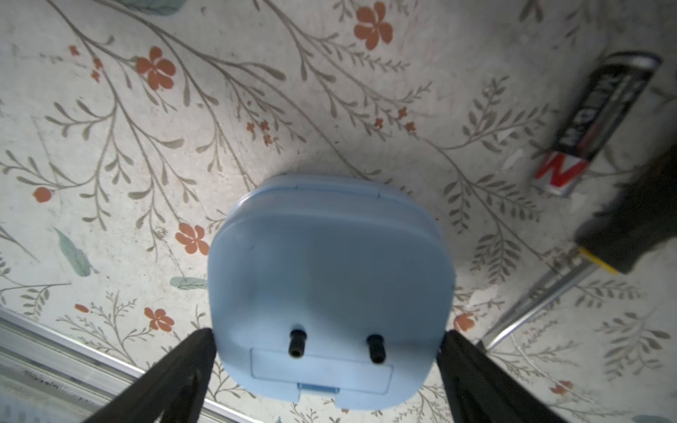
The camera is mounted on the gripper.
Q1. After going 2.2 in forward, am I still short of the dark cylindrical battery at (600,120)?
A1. No.

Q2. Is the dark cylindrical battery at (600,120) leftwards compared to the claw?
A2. No.

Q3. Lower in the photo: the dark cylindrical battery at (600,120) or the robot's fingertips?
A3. The robot's fingertips.

